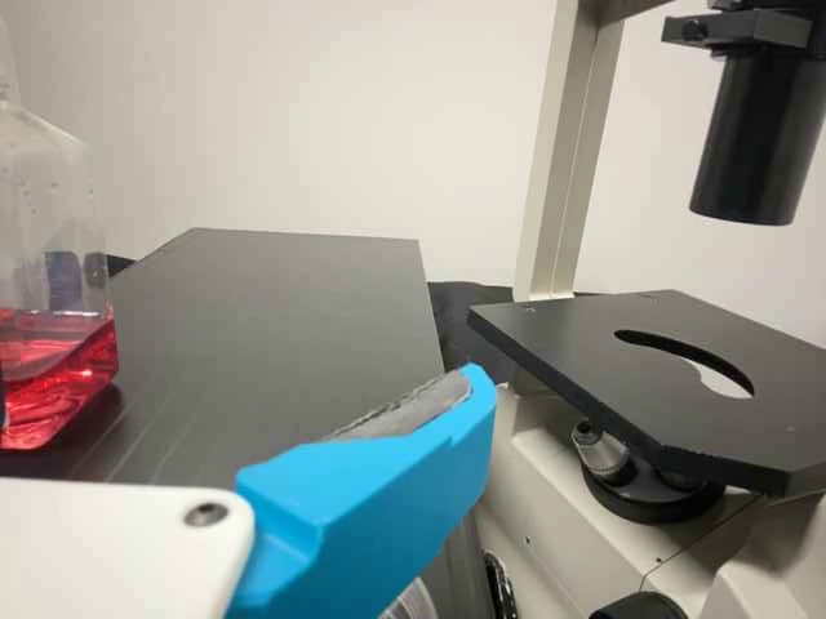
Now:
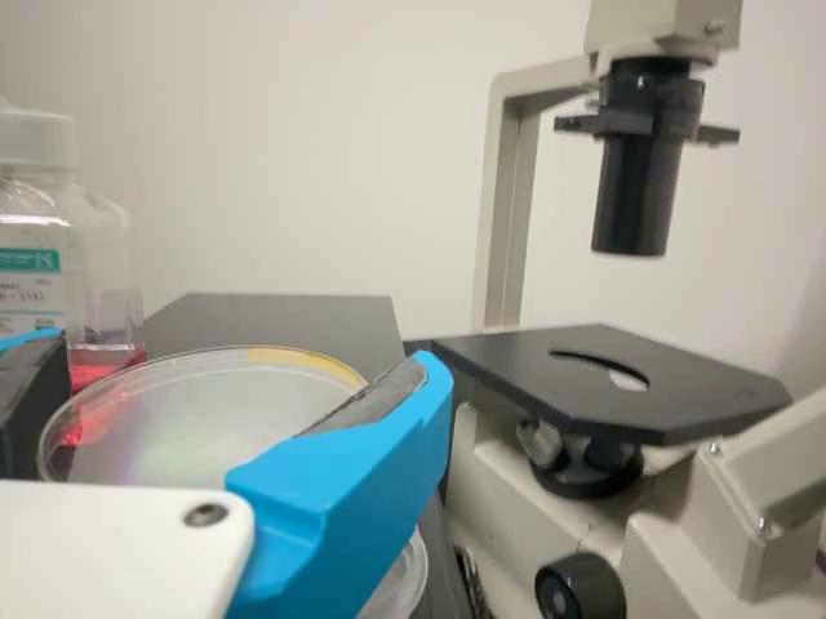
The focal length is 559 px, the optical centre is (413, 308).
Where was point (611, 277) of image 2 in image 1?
[663, 226]
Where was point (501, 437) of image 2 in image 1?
[546, 428]
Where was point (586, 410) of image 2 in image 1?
[679, 432]
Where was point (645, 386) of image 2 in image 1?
[750, 393]
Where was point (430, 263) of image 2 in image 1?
[463, 203]
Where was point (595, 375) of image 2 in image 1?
[679, 373]
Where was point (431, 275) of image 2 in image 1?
[464, 216]
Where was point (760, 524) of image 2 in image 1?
out of view
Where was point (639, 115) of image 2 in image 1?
[793, 18]
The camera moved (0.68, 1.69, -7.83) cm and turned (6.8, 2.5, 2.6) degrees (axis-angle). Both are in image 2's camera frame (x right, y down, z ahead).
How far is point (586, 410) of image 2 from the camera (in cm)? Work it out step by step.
Match in image 1: (679, 432)
Lens distortion: small
With the camera's turn undone = (679, 432) rotated by (-6.8, -2.5, -2.6) degrees = (665, 489)
Shift in x = 665 - 586 = 79 px
Pixels from centre = 665 - 413 = 252 px
Depth = (focal length · move right - pixels from centre · move ahead) / shift = (559 · 0.68 - 252 · (-7.83)) / 79 = (380.12 - (-1973.16)) / 79 = 2353.28 / 79 = 29.8 cm
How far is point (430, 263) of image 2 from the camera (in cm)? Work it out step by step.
Match in image 1: (463, 203)
Lens distortion: small
With the camera's turn undone = (463, 203) rotated by (-6.8, -2.5, -2.6) degrees = (435, 269)
Shift in y = 269 - 263 = 6 px, too small to triangulate
Depth by eye ≈ 111.1 cm
